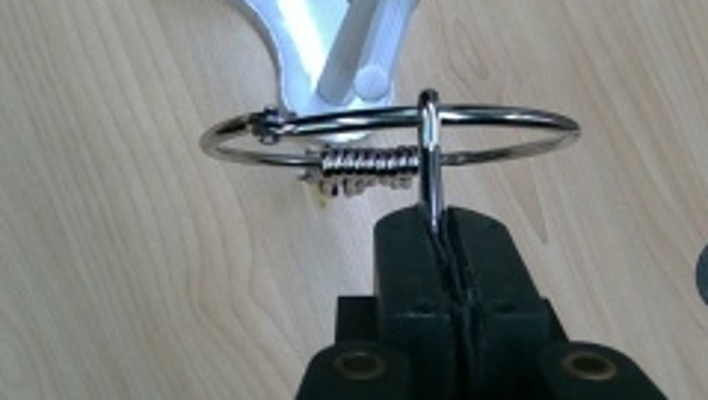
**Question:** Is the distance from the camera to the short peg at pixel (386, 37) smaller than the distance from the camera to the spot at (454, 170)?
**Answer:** Yes.

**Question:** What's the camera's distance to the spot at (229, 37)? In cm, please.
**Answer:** Maybe 34.2 cm.

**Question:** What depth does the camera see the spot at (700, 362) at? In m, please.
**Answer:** Maybe 0.369 m.

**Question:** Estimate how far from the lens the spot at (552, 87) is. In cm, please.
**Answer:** 36.5 cm or so.

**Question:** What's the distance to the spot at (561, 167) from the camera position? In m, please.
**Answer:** About 0.363 m.

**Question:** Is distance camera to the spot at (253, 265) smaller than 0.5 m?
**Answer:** Yes.

